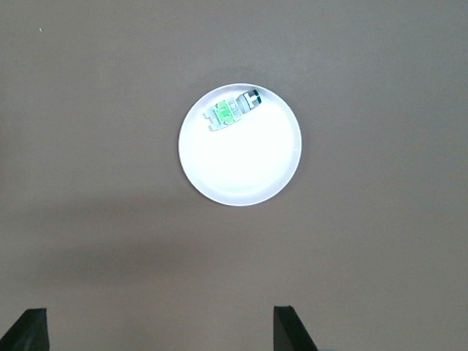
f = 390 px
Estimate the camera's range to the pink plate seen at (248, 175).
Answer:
Measured from the camera, the pink plate seen at (248, 175) is 59.7 cm away.
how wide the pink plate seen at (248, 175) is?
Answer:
The true width of the pink plate seen at (248, 175) is 18.5 cm.
